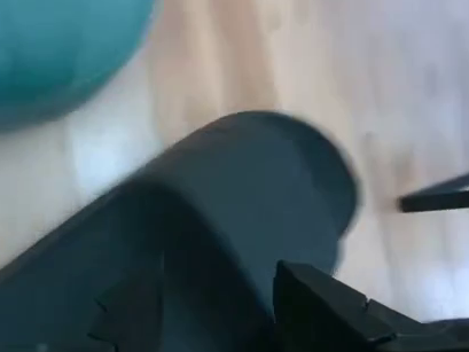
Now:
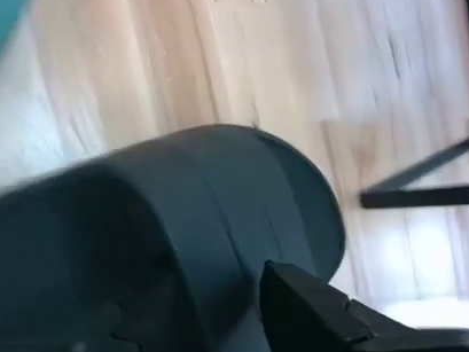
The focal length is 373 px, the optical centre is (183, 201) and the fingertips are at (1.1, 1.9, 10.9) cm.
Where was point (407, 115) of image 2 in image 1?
[445, 138]
